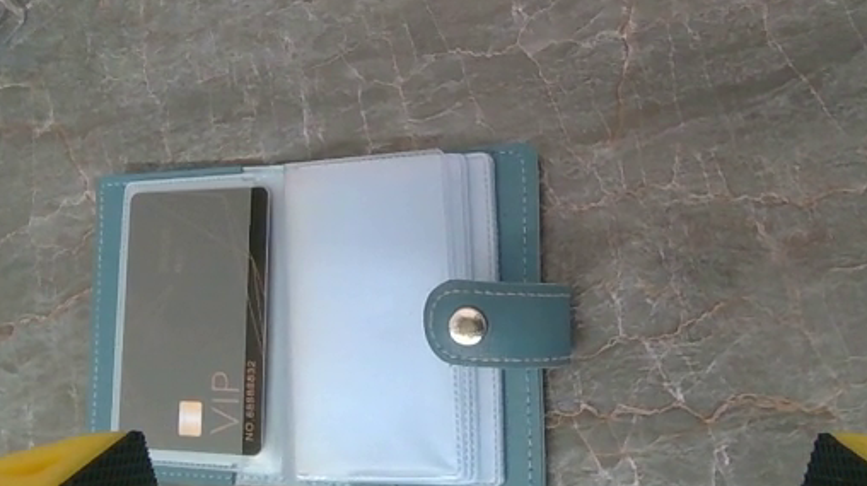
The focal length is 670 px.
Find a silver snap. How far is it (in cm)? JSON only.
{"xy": [470, 321], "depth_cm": 17.0}
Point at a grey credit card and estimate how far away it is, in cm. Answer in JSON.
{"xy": [192, 367], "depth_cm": 21.6}
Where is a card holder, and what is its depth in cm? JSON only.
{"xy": [504, 464], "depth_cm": 18.6}
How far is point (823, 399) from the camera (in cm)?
17.0
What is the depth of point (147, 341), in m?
0.222
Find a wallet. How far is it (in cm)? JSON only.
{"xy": [340, 324], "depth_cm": 20.3}
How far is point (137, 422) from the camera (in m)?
0.220
